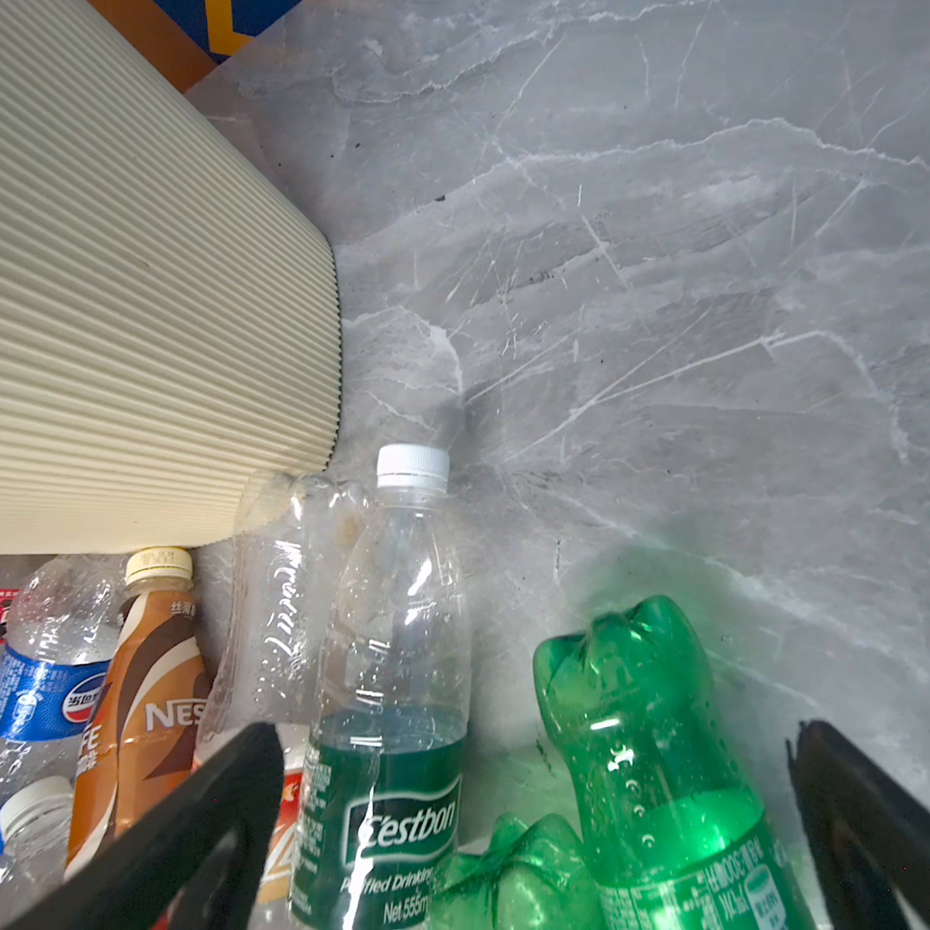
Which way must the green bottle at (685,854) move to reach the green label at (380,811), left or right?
left
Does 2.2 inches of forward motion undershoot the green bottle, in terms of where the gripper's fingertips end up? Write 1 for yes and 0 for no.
0
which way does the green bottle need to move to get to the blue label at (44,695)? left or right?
left
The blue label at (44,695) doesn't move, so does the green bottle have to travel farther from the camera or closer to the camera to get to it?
farther
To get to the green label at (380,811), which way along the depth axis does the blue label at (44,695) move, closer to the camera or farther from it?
closer
